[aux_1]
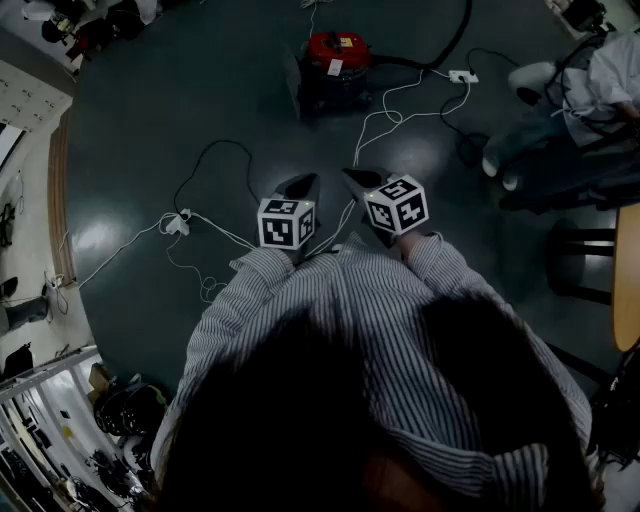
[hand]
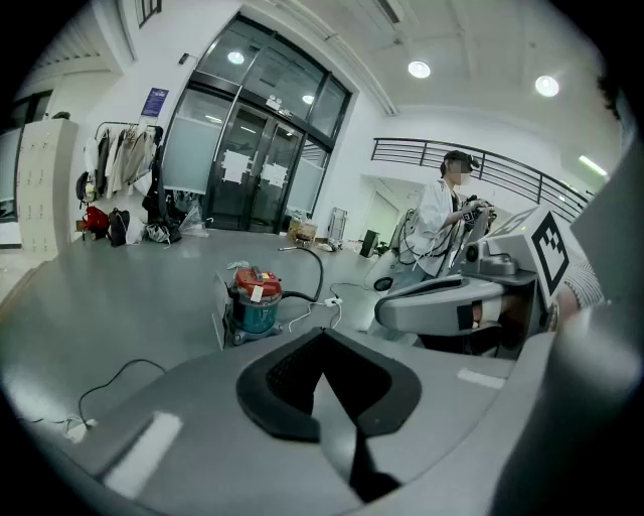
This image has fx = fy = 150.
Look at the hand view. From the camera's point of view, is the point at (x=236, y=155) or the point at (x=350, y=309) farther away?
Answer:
the point at (x=236, y=155)
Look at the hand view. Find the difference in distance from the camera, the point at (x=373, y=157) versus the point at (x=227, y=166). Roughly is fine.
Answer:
around 1.8 m
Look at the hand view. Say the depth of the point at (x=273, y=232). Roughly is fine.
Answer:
around 3.5 m
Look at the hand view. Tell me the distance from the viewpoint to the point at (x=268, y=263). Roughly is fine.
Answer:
around 2.0 m
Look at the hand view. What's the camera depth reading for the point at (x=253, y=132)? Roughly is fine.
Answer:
around 2.3 m
